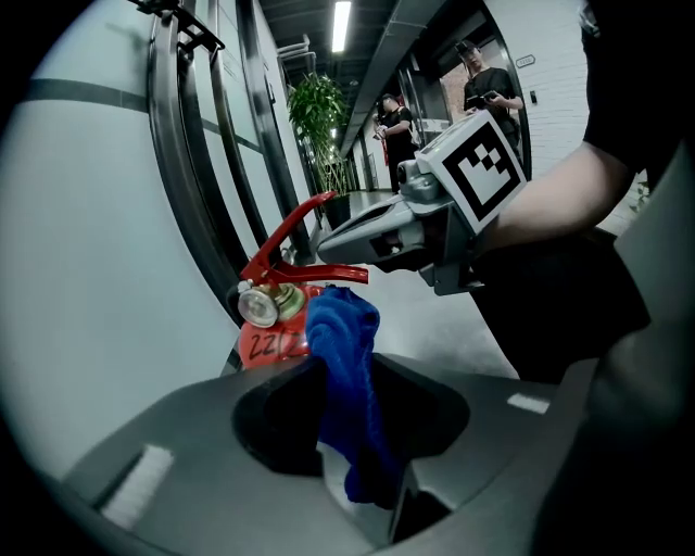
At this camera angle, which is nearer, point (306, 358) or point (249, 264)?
point (306, 358)

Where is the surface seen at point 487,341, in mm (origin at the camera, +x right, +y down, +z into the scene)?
(468, 221, 426)

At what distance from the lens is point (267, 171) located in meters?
0.86

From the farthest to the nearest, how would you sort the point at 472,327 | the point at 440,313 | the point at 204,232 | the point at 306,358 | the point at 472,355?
the point at 440,313 → the point at 472,327 → the point at 472,355 → the point at 204,232 → the point at 306,358

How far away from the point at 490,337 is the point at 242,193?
3.080 feet

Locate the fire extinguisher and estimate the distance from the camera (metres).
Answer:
(262,346), 0.121 metres

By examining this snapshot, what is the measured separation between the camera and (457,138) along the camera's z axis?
0.244 feet

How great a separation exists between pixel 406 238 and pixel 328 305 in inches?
3.36

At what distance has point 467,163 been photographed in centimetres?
8.1

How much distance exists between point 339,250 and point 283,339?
0.304 feet

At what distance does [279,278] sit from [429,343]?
21.62 inches

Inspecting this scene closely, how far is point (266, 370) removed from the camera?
63mm

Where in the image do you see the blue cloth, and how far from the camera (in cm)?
[345, 364], 8.6 cm

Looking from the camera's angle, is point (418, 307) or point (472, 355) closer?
point (472, 355)

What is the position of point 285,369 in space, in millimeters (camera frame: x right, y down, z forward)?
(-28, 43, 66)

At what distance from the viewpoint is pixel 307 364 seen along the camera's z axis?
7.7 centimetres

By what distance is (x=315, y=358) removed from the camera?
85mm

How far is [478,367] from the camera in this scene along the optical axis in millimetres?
371

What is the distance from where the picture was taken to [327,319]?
0.10m
